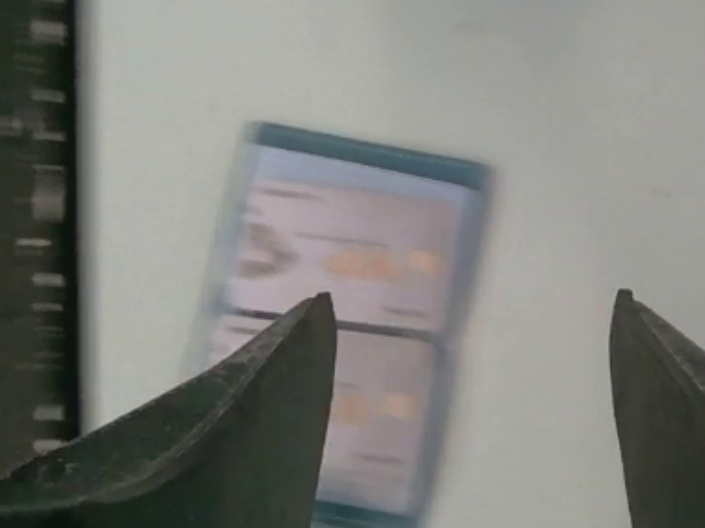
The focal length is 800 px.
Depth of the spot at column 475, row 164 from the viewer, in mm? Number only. 348
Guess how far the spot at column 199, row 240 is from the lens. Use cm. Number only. 35.3
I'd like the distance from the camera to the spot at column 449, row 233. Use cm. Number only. 33.5
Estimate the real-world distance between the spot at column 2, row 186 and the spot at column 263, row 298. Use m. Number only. 0.122
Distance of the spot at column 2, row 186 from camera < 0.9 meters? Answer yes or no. Yes.
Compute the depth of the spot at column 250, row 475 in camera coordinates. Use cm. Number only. 9.7
